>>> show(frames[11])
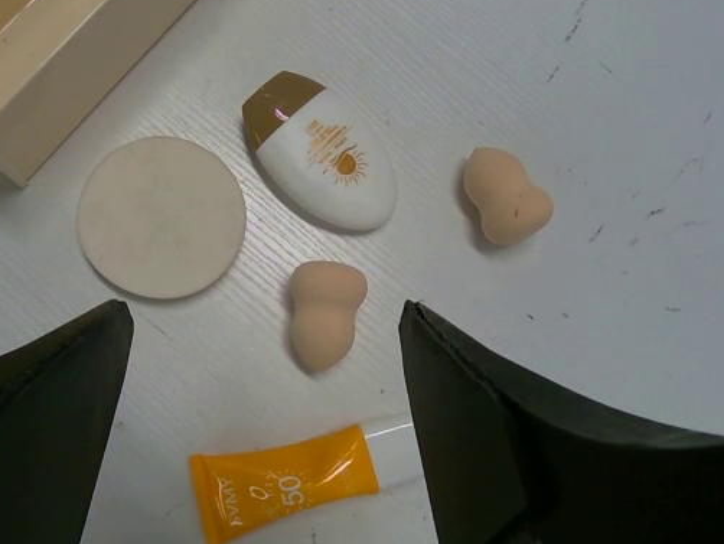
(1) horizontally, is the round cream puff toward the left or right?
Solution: Left
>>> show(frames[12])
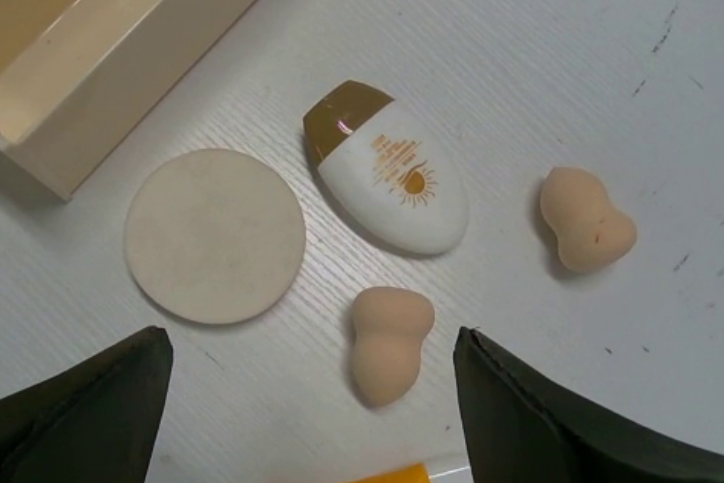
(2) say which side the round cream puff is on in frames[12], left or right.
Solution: Left
